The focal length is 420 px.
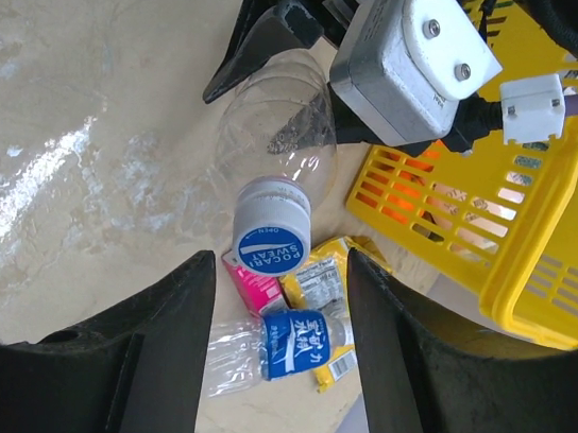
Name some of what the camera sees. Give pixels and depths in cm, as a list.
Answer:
- yellow snack packet (323, 272): 49.6 cm
- dark blue label (302, 344): 44.5 cm
- pink packet (252, 286): 44.5 cm
- yellow basket (530, 267): 31.4 cm

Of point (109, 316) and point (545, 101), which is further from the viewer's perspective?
point (545, 101)

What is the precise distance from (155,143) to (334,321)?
28.0 cm

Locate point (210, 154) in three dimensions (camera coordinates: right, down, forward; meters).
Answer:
(-0.076, -0.061, 0.407)

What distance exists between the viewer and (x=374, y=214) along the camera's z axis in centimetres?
46.7

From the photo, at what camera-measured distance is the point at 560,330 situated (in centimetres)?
52.7

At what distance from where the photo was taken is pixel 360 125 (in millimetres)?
235

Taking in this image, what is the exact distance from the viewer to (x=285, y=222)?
5.58 inches

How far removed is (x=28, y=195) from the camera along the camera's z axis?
0.332 m

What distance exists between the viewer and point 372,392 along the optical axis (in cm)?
10.7

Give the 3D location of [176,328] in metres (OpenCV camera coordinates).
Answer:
(-0.026, 0.026, 0.096)

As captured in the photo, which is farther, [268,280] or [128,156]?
[268,280]

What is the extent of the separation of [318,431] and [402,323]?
645mm

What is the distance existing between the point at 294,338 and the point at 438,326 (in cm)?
38.0

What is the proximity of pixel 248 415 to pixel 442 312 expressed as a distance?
20.78 inches

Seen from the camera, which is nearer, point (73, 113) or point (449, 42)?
point (449, 42)

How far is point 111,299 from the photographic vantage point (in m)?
0.398

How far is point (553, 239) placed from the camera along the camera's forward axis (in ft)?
1.877
